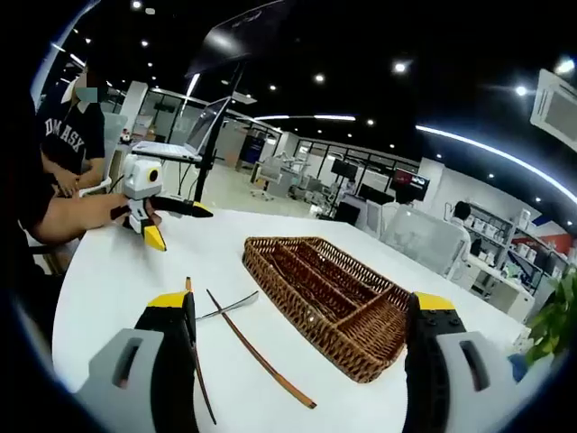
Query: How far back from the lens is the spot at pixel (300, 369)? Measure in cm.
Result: ~15.0 cm
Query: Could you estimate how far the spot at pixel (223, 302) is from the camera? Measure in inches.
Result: ~10.0 in
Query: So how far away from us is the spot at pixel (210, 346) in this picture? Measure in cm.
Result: ~15.2 cm
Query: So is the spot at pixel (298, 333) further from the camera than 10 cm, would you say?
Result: Yes
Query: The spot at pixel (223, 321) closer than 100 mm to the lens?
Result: No
